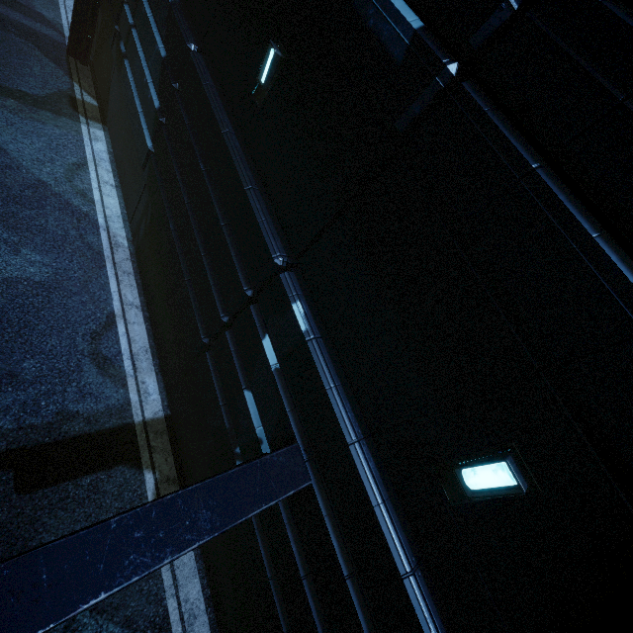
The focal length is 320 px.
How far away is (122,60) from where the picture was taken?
33.9 ft

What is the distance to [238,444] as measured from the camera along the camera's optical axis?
230 inches

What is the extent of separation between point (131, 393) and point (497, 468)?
8.32 metres

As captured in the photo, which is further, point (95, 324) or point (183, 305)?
point (95, 324)

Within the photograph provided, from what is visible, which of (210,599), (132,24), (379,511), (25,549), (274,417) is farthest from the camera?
(132,24)

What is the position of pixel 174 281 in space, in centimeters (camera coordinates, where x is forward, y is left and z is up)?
(771, 346, 85)

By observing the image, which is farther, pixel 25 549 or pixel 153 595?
pixel 153 595

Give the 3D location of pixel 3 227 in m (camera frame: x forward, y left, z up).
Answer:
(8.24, 8.15, 2.31)

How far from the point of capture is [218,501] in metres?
3.59

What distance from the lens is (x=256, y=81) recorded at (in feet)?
18.7

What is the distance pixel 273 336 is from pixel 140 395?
532 cm

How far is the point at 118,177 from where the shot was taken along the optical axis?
11.5 meters

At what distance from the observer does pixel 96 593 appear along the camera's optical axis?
2654 millimetres

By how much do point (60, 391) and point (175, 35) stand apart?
8.76m

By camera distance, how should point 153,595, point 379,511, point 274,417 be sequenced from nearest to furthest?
point 379,511 < point 274,417 < point 153,595

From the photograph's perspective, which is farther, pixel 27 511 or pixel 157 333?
pixel 157 333

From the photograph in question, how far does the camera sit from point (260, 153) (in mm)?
5629

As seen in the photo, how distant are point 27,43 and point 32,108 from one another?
3907mm

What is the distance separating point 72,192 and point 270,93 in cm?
834

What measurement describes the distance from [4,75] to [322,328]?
1467 centimetres

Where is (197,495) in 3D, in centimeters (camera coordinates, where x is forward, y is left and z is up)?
(350, 132, -197)

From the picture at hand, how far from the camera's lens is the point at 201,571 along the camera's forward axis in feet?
23.6

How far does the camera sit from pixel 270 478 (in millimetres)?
4129
